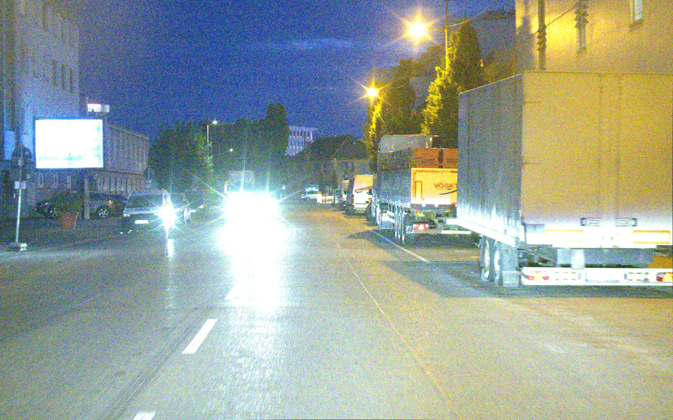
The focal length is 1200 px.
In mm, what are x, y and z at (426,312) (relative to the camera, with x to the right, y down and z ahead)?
(1162, 1337, 15104)

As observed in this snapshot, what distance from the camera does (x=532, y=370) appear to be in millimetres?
10277

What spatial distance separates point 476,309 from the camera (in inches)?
609

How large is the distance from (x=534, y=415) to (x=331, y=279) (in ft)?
42.0

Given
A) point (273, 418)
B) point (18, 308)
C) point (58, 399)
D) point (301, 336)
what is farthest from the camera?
point (18, 308)

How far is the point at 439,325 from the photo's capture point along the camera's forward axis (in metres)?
13.6

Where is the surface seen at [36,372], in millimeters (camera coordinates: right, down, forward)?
(-2516, 1406, 10164)

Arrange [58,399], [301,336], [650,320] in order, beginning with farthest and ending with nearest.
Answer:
1. [650,320]
2. [301,336]
3. [58,399]

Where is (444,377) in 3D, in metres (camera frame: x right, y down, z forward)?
(0.91, 1.40, 9.84)

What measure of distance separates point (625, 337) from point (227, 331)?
4200mm

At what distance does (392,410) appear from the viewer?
8.25 m

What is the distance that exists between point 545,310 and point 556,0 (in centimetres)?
3305

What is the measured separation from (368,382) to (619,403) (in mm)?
1990

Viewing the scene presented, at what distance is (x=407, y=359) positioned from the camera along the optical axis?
10691mm

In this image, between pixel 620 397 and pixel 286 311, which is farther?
pixel 286 311

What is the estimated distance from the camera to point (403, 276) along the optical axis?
856 inches

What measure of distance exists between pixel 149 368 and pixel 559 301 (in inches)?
313

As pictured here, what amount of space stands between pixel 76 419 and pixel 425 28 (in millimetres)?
53501

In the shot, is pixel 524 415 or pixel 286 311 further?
pixel 286 311

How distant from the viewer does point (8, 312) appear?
16.4 metres

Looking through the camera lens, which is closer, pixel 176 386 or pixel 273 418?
pixel 273 418

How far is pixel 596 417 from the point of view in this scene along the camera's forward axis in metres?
8.22

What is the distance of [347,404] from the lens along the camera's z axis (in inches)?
338
